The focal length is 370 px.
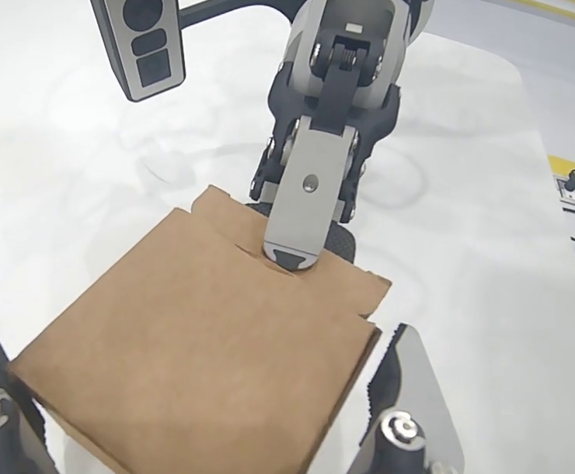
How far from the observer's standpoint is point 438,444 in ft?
0.285

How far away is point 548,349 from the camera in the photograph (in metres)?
0.243

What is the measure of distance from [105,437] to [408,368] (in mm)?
82

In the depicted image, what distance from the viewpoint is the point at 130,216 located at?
23.0 cm

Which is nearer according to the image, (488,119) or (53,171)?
(53,171)

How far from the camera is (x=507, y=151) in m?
0.375

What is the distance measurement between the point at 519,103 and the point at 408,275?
0.287 m

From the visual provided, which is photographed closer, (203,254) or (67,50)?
(203,254)

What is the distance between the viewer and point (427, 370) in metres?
0.106

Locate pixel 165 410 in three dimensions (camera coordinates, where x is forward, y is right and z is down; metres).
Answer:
(0.086, -0.030, 0.044)

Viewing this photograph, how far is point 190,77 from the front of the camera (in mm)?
342

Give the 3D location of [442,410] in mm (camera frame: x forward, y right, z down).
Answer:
(95, 39, 43)

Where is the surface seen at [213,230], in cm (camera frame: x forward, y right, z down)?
(13.4, -2.6, -0.3)

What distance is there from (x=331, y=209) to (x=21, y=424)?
4.55 inches

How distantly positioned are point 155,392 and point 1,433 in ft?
0.124

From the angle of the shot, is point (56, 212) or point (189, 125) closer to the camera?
point (56, 212)

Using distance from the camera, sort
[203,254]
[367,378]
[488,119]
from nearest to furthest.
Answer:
[203,254] < [367,378] < [488,119]

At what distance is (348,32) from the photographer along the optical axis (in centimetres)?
16.5

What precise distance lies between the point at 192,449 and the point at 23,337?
137mm

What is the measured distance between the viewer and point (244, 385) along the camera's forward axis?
0.319ft

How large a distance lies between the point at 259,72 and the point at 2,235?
0.266 meters

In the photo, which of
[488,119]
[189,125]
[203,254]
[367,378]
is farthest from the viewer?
[488,119]

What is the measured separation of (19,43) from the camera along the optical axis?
0.329m
